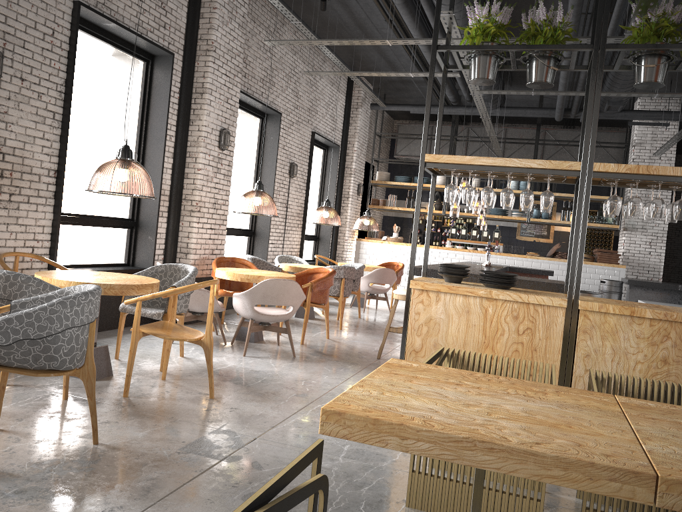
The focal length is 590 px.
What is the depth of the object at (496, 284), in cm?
468.4
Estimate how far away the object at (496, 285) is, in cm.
468.5
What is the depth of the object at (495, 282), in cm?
468.5
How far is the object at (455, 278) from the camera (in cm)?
481.4
